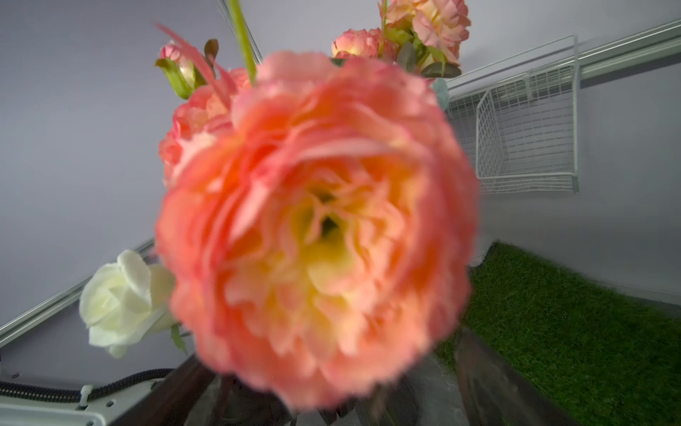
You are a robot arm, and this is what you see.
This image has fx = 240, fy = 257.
Give me the range from the camera to pixel (540, 49). [centimetres] 36.6 cm
Give me the range from the camera to pixel (539, 370). [centimetres] 37.3 cm
Depth estimate for pixel (83, 192), please. [centimetres] 53.6 cm
What distance is there between pixel (83, 192) and pixel (540, 49) in centimetres? 92.4 cm
